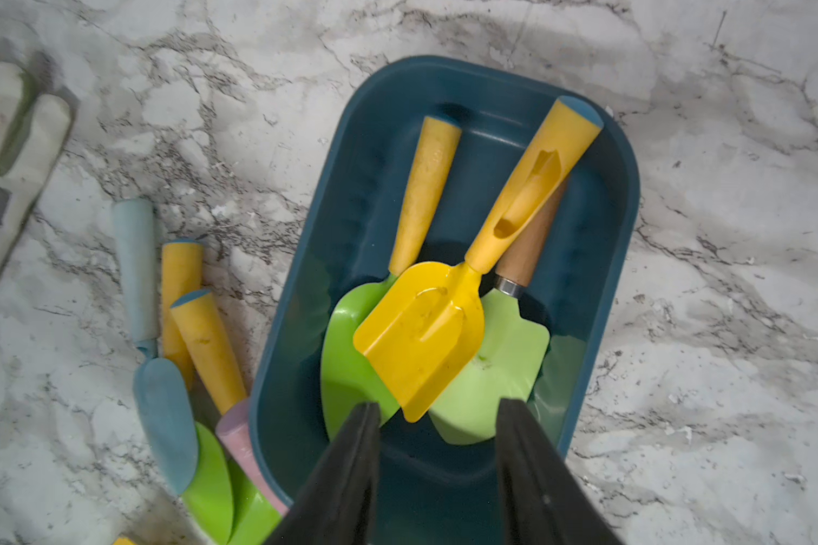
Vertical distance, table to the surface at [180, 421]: 3 cm
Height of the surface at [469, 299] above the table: 5 cm
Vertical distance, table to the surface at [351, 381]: 3 cm
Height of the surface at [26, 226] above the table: 0 cm
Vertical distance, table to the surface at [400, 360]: 4 cm
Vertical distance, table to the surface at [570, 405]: 7 cm
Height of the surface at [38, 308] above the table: 0 cm
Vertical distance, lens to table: 26 cm
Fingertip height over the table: 16 cm
